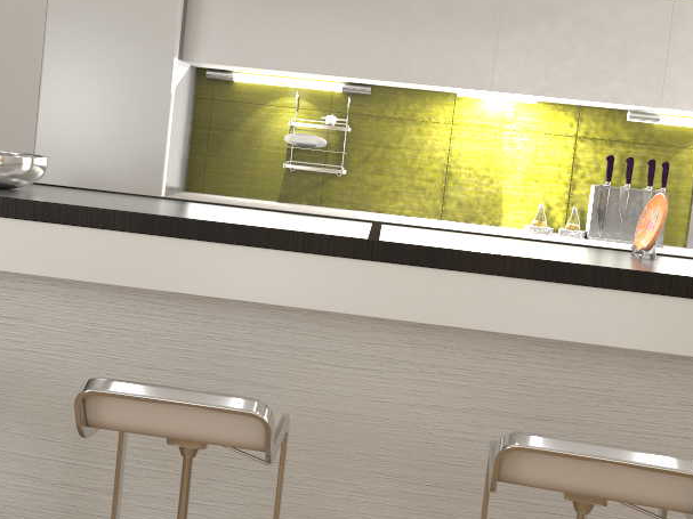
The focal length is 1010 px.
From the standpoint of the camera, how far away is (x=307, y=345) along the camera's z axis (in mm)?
2820

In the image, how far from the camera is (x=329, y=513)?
287cm

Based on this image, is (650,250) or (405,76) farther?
(405,76)

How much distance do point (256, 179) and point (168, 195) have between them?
0.49 meters

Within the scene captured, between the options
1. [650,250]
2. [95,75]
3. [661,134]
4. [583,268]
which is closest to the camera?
[583,268]

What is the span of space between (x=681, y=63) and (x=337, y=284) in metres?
2.04

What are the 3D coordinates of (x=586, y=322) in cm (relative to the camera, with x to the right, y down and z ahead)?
(59, 15, 257)

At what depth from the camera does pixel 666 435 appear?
9.18ft

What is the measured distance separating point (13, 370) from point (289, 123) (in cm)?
182

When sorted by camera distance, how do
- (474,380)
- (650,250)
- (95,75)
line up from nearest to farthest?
(474,380), (650,250), (95,75)

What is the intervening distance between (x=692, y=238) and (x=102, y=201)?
102 inches

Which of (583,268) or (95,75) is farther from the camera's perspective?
(95,75)

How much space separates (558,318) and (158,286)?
1.02 metres

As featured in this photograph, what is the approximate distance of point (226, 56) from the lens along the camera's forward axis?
4.01 metres

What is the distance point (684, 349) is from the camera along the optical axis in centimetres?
257

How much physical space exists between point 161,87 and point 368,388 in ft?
5.52

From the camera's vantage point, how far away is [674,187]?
4315 millimetres

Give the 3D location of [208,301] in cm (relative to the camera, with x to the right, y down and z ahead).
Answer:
(-39, 12, 282)

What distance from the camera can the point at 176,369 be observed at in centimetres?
285

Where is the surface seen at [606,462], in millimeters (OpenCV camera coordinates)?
(481, 376, 1941)

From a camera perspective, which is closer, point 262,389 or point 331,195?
point 262,389

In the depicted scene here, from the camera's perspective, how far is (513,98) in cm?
429

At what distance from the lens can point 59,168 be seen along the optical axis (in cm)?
396
